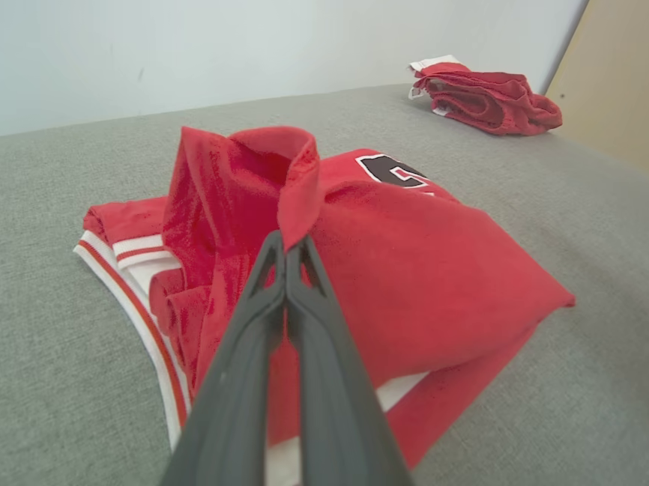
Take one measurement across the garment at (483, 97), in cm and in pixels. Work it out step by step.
Real span ≈ 17.9 cm
Opposite edges: (418, 79), (561, 119)
Span in the image = √((561 - 418)² + (119 - 79)²) = 148 px
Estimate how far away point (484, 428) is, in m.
0.165
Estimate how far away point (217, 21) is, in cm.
54.4
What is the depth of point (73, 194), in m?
0.245
